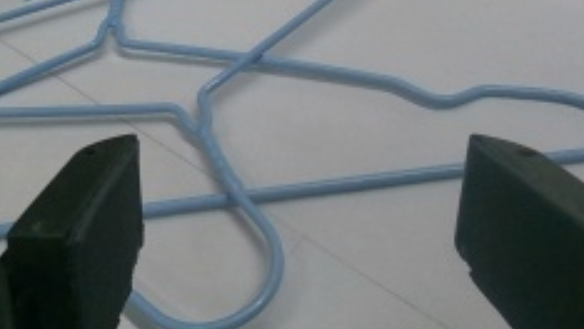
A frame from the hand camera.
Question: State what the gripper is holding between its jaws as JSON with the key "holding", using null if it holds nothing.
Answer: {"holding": null}

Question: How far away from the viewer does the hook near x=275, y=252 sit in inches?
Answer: approx. 7.0 inches

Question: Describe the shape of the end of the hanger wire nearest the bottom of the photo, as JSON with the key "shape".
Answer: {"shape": "curved hook"}

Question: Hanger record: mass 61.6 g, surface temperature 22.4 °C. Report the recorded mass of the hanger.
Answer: 61.6 g

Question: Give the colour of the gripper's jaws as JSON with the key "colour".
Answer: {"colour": "black"}

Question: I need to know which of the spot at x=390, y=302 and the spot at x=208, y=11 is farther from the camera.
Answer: the spot at x=208, y=11

